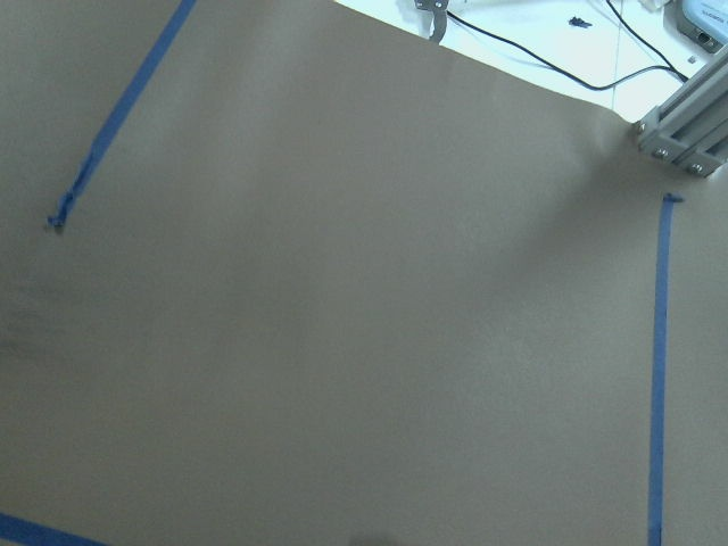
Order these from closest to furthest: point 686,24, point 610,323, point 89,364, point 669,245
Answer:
point 89,364
point 610,323
point 669,245
point 686,24

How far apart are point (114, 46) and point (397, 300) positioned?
0.857 ft

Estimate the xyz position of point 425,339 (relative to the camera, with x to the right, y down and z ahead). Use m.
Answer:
(0.039, 0.040, 0.333)

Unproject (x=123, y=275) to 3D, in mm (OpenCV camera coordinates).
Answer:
(-140, 0, 307)

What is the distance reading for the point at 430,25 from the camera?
585 millimetres

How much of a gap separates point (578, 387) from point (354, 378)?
5.85 inches

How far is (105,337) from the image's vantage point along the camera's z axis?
292mm

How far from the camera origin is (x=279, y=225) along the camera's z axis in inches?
13.41

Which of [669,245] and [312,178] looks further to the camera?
[669,245]

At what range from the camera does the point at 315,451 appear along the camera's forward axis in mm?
293

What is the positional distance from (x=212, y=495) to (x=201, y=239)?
0.483ft

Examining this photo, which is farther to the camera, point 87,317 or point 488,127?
point 488,127

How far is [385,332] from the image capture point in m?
0.33

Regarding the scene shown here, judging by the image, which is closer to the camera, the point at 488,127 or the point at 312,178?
the point at 312,178

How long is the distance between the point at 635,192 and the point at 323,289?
0.871ft

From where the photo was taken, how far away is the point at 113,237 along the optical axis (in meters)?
0.31

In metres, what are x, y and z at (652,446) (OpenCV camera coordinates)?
(0.186, 0.110, 0.341)

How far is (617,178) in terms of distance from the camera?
1.377 ft

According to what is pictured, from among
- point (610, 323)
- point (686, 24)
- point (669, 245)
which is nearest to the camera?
point (610, 323)

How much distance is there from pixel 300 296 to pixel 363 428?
8.7 cm

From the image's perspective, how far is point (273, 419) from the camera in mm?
295

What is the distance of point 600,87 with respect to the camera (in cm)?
61.5

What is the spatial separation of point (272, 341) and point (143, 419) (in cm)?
7.9
